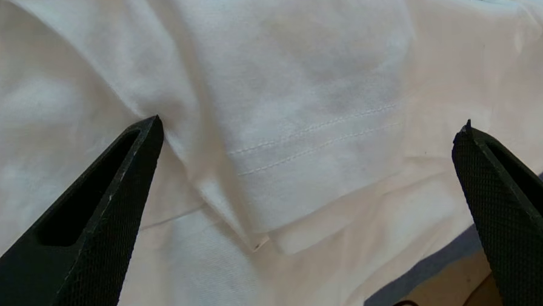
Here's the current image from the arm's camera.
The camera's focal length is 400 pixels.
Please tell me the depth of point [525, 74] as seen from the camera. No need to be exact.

approximately 0.20 m

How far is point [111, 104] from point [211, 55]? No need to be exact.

approximately 0.04 m

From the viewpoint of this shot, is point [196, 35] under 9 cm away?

nope

